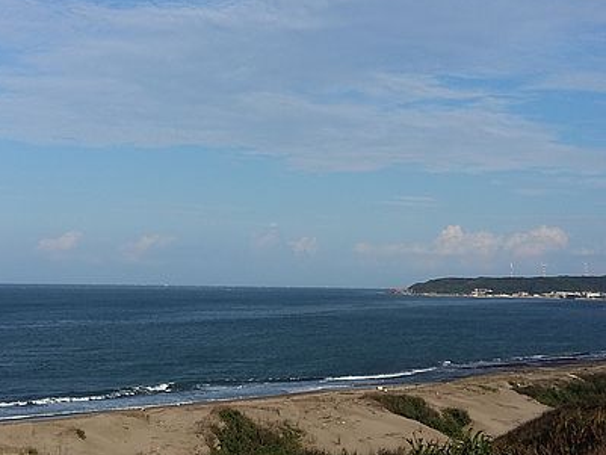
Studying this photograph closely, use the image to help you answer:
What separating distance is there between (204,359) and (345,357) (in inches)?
505

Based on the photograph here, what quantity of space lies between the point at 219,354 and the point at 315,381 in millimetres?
17853

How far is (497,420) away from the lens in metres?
43.2

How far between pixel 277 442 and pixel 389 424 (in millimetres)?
7629

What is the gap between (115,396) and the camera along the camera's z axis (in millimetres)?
54057

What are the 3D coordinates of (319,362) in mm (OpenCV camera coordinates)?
(1391, 11513, 75753)

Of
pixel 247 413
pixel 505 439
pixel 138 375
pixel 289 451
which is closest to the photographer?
pixel 505 439

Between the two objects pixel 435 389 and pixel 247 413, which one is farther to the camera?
pixel 435 389

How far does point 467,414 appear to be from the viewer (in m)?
43.8

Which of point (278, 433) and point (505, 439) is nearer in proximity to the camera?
point (505, 439)

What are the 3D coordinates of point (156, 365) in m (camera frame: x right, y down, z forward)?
(-11.62, 10.93, 69.87)

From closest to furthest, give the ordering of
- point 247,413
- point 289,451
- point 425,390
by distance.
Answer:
point 289,451 < point 247,413 < point 425,390

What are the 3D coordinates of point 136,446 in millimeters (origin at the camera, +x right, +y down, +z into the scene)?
(-6343, 8375, 33505)

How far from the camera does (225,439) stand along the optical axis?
115ft

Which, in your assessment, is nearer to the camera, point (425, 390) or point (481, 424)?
point (481, 424)

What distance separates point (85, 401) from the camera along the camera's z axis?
51.9 meters

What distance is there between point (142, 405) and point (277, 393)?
345 inches

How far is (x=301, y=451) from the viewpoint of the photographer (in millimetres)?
32202

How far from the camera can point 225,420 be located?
3826 cm

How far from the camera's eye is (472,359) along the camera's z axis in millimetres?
79985

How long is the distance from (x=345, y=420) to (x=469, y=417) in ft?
22.6

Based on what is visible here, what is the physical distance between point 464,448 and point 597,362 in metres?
71.6

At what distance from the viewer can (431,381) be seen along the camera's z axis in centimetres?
6219
